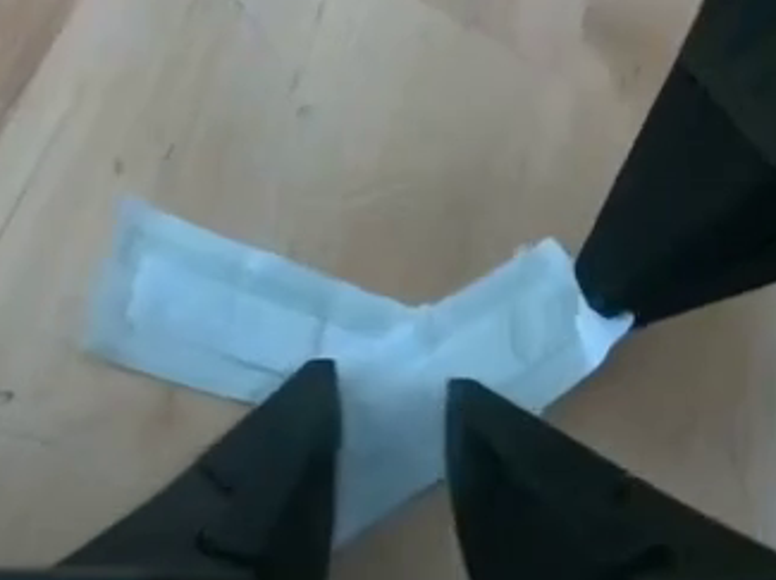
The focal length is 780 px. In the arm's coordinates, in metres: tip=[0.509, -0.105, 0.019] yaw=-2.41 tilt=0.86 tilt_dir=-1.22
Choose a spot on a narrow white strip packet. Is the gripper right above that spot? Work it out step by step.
Narrow white strip packet: pixel (256, 316)
Spot straight below the gripper: (381, 408)
Error right in the image ≈ -0.021 m
Error up in the image ≈ 0.009 m
Image right, in the arm's axes = (cos(yaw), sin(yaw)) = (cos(-2.41), sin(-2.41)) = (-0.744, -0.668)
Image up, in the arm's axes = (-sin(yaw), cos(yaw)) = (0.668, -0.744)
Move = error right × image right + error up × image up = -0.021 × (-0.744, -0.668) + 0.009 × (0.668, -0.744) = (0.022, 0.007) m
New position = tip + move = (0.509, -0.105) + (0.022, 0.007) = (0.531, -0.098) m
Distance to move = √(0.022² + 0.007²) = 0.023 m
Lined up (within 0.02 m)? 0.023 ≥ 0.02, so no
